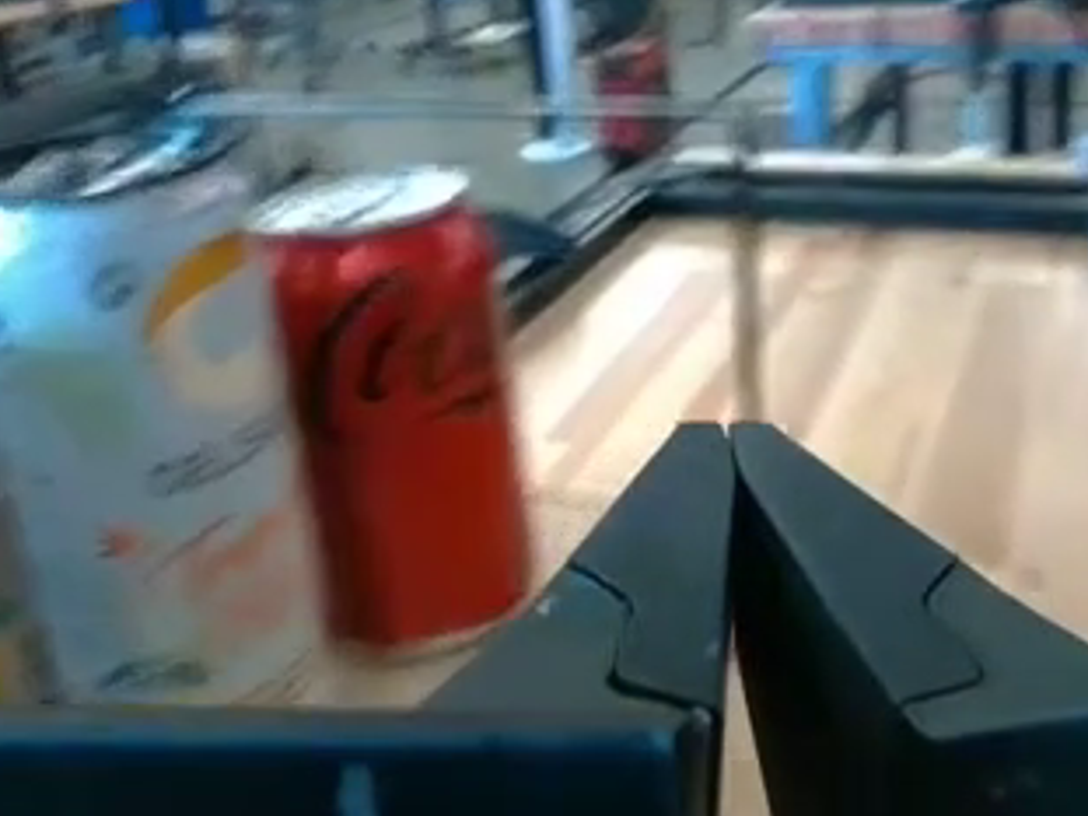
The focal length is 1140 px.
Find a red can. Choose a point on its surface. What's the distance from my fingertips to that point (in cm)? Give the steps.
Where the fingertips would meet: pixel (731, 478), depth ≈ 11.0 cm
Red can: pixel (383, 246), depth ≈ 27.3 cm
Forward = object depth − fingertip depth = 27.3 − 11.0 = 16.3 cm
Right of the fingertips ≈ -6.9 cm
Down from the fingertips ≈ -2.7 cm
Distance = √(forward² + right² + down²) = √(16.3² + (-6.9)² + (-2.7)²) = 17.9 cm
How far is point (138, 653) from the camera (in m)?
0.22
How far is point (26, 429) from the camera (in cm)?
20.8
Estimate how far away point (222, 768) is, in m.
0.04
